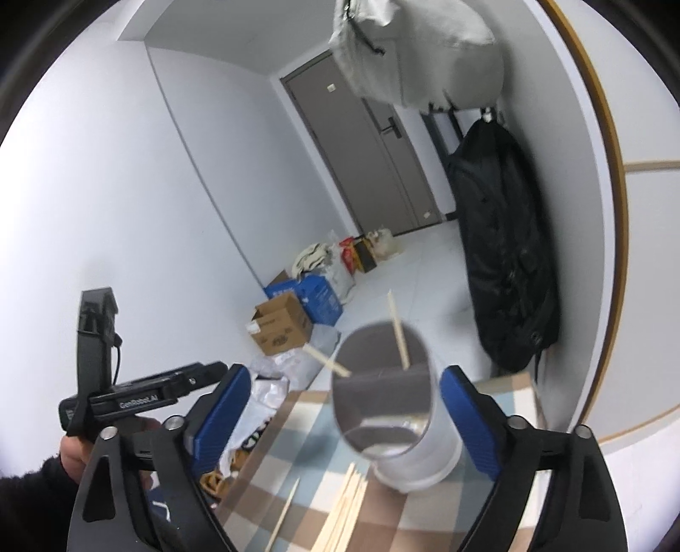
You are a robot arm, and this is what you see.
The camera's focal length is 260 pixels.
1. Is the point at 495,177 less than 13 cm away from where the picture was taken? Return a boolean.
false
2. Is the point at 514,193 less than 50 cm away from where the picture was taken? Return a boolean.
true
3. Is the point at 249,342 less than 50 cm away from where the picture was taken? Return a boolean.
false
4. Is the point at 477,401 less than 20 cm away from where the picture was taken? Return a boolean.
true
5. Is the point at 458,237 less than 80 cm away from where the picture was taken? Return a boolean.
false
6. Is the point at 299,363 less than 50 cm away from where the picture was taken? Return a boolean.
false
